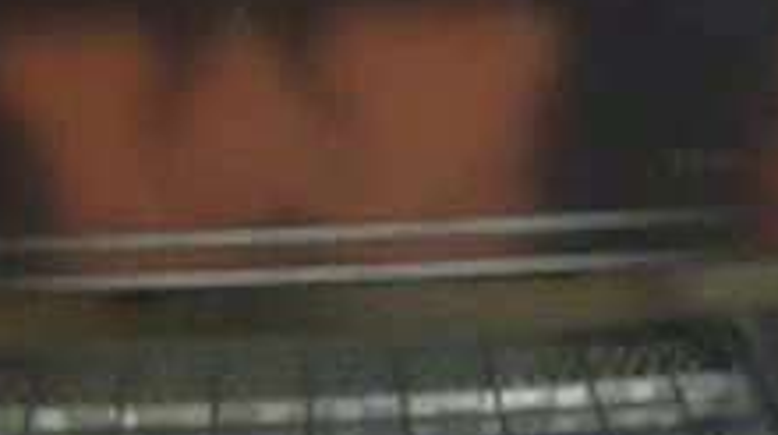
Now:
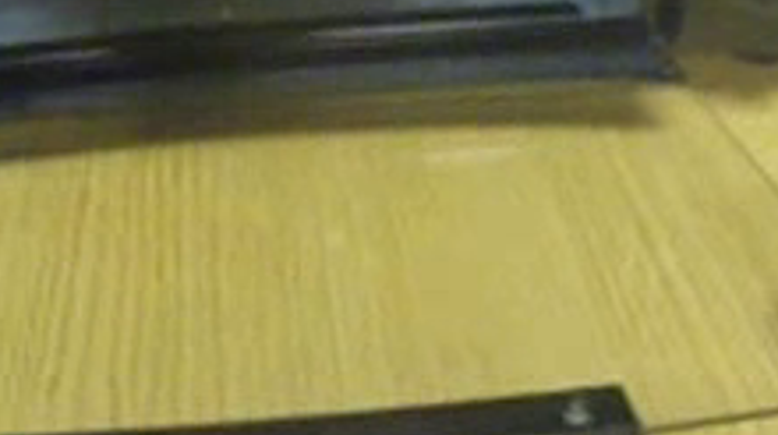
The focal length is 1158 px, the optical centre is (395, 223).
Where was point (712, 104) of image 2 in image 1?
out of view
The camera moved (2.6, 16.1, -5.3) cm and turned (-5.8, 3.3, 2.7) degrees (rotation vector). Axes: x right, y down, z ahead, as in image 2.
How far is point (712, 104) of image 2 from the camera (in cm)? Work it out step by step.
In image 1: out of view, so can't triangulate
Depth: about 36.4 cm
